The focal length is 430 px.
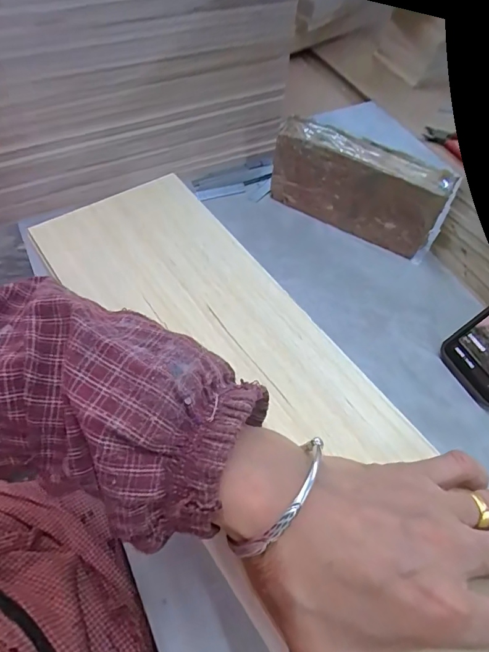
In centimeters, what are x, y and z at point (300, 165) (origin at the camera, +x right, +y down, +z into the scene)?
(6.8, -19.4, 51.5)

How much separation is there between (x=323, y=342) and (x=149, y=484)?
14.4cm

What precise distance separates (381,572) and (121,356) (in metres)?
0.130

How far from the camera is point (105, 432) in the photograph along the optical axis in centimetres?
15.5

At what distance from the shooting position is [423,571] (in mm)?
160

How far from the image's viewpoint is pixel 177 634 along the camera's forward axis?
311 millimetres

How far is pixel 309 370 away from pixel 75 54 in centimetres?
38.9

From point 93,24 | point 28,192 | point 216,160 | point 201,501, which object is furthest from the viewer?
point 216,160

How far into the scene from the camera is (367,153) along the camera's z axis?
1.600ft

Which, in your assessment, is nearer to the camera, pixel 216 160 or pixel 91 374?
pixel 91 374

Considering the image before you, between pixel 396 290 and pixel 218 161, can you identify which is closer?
pixel 396 290

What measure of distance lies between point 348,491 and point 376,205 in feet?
1.315

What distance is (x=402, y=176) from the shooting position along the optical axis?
1.532 feet

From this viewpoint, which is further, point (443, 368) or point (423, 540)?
point (443, 368)

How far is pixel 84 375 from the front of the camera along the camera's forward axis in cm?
16.3

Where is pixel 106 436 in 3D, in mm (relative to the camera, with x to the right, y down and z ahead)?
(-50, 40, 156)

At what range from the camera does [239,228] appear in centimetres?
55.5

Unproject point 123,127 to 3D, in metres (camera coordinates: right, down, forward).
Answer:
(-0.143, -0.233, 0.500)

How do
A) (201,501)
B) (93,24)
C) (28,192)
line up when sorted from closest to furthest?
(201,501)
(93,24)
(28,192)

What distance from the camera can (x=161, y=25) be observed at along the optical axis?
462 mm

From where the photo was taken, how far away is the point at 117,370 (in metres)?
0.166

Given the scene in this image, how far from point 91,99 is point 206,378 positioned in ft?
1.369

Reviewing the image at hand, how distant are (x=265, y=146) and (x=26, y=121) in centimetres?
31.2
